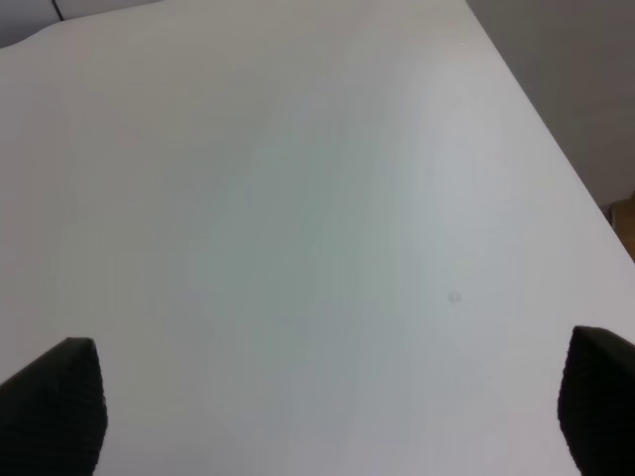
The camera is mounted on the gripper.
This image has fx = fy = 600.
Operator: How far is the spot at pixel (623,226) from me, looking through this camera? Use inches.
Robot: Seen from the camera, the spot at pixel (623,226) lies at a depth of 45.8 inches.
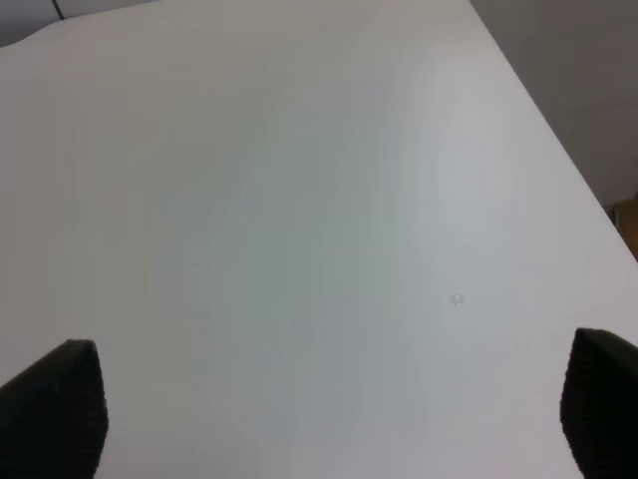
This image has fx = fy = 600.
Operator: How far is the spot at pixel (251,216) from me, looking through this camera? Use inches.
Robot: Seen from the camera, the spot at pixel (251,216) lies at a depth of 18.0 inches.
